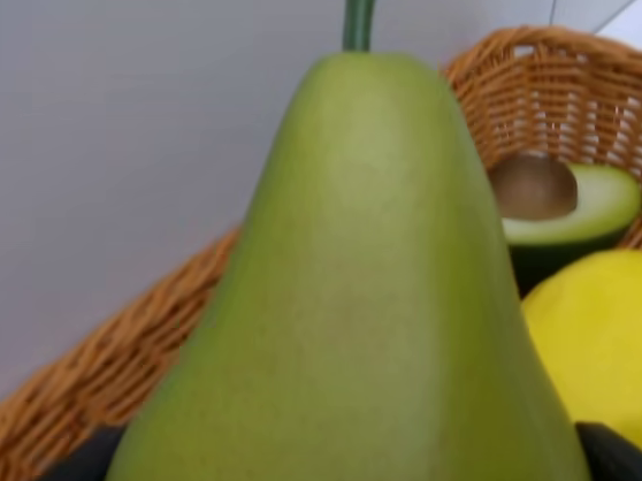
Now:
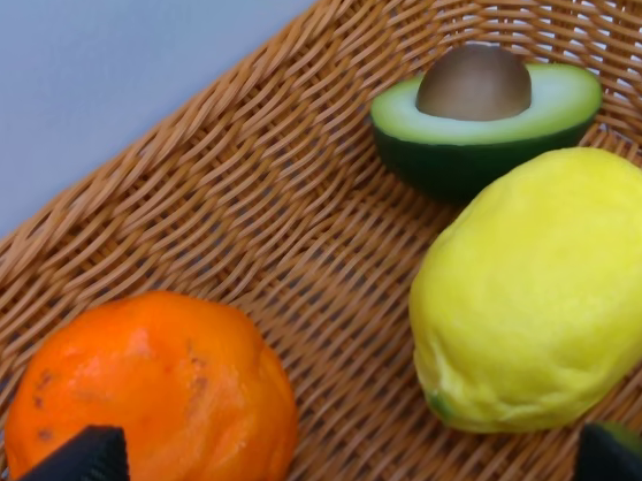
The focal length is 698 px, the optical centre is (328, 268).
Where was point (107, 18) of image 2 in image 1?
[195, 132]
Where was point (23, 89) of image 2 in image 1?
[122, 193]
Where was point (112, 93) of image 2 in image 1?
[194, 193]
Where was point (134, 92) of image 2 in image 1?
[212, 191]
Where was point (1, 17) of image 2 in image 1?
[110, 136]
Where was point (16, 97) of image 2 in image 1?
[116, 200]
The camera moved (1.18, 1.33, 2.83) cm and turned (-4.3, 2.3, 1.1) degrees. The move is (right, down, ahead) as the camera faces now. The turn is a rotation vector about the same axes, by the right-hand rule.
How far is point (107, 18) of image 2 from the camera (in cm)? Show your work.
Match in image 1: (195, 132)
Lens distortion: small
With the camera's turn undone = (195, 132) rotated by (4.3, -2.3, -1.1) degrees = (160, 78)
Disparity in y = 78 - 18 = 60 px
Pixels from centre = 78 - 268 = -190 px
Depth = (focal length * move down - pixels from centre * move ahead) / disparity = (698 * 1.33 - (-190) * 2.83) / 60 = (928.34 - (-537.7)) / 60 = 1466.04 / 60 = 24.4 cm
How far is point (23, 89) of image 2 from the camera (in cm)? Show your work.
Match in image 1: (122, 193)
Lens distortion: small
With the camera's turn undone = (122, 193) rotated by (4.3, -2.3, -1.1) degrees = (87, 143)
Disparity in x = 87 - 23 = 64 px
Pixels from centre = 87 - 328 = -241 px
Depth = (focal length * move right - pixels from centre * move ahead) / disparity = (698 * 1.18 - (-241) * 2.83) / 64 = (823.64 - (-682.03)) / 64 = 1505.67 / 64 = 23.5 cm
